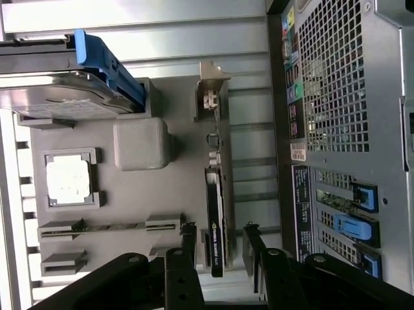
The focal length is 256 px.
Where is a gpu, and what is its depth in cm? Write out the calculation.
Pixel: (215, 213)
Edge pixels: (213, 169), (219, 276)
Apparent span = √((219 - 213)² + (276 - 169)²) = 107 px
Actual span ≈ 9.0 cm
Distance = focal length × actual span / apparent span = 256 × 9.0 / 107 = 21.5 cm
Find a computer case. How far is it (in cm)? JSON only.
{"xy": [342, 129], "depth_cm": 17.2}
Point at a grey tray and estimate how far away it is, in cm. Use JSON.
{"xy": [175, 187], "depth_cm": 27.6}
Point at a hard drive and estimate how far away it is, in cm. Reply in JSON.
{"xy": [58, 97], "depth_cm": 15.9}
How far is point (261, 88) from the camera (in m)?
0.278
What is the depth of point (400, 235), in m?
0.126
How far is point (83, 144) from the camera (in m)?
0.273
